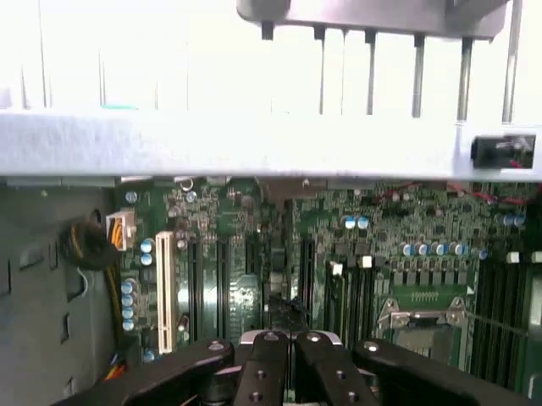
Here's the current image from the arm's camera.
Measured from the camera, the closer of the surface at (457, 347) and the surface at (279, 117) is the surface at (279, 117).
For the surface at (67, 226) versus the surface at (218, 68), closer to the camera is the surface at (67, 226).
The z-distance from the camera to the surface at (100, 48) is twenty-four centimetres.
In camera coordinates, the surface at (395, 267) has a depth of twenty-six centimetres.
